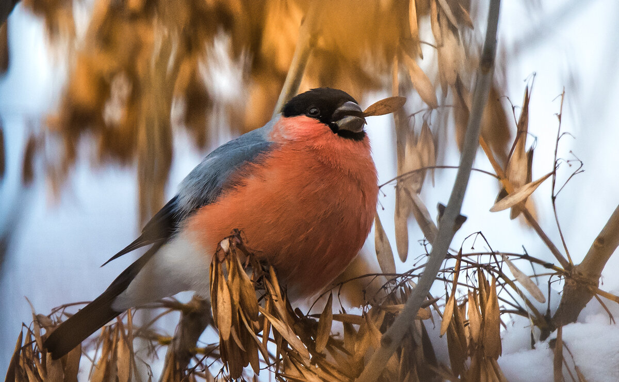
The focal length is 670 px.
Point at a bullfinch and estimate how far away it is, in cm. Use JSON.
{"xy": [259, 199], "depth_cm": 25.1}
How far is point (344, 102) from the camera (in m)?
0.26
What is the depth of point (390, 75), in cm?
25.3
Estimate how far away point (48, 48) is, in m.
0.27
